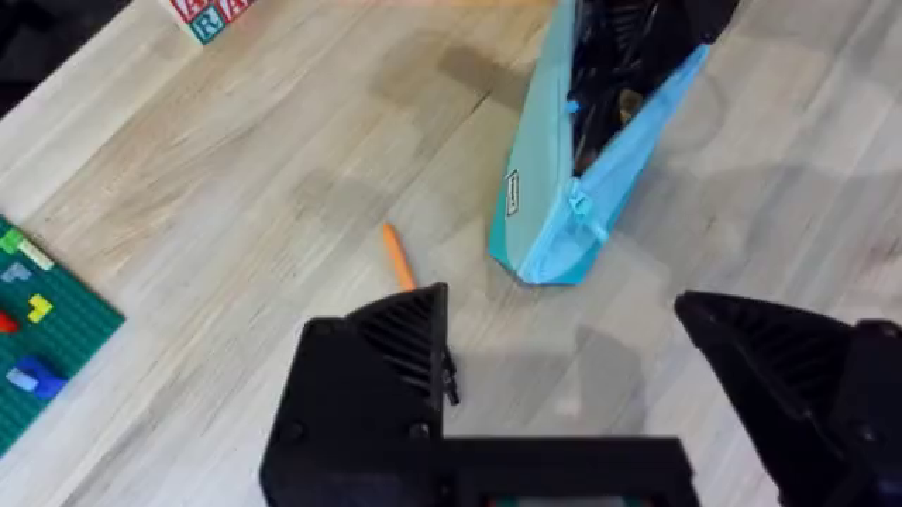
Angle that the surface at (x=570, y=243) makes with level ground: 63°
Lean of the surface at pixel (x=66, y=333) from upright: 87°
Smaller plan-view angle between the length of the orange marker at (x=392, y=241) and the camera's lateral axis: 69°
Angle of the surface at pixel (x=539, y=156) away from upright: 22°
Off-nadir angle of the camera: 16°
